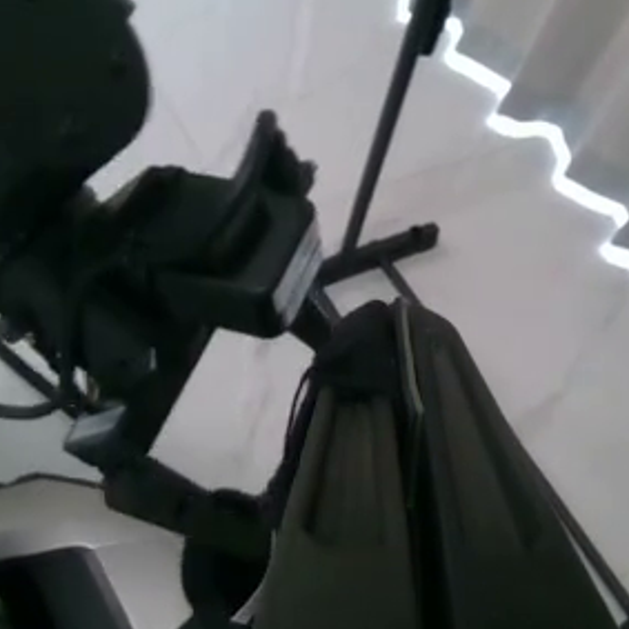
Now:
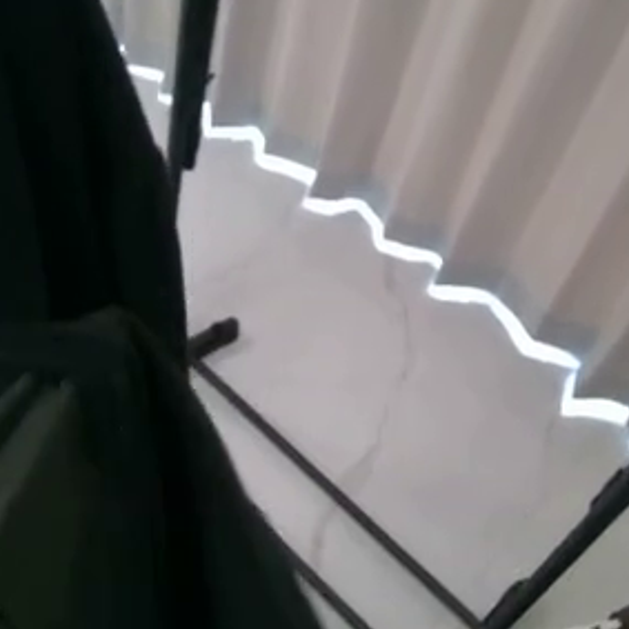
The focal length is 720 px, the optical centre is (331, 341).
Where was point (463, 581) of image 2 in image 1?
[625, 564]
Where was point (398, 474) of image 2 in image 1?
[581, 430]
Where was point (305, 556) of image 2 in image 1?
hidden
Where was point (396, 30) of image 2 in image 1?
out of view
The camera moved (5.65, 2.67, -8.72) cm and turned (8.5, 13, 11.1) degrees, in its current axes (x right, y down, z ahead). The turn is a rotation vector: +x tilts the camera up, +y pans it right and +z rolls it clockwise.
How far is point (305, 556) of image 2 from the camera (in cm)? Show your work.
Match in image 1: hidden, so can't triangulate
Depth by eye ≈ 113.4 cm
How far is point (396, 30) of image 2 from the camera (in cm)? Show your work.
Match in image 1: out of view, so can't triangulate
Depth by eye ≈ 147.9 cm
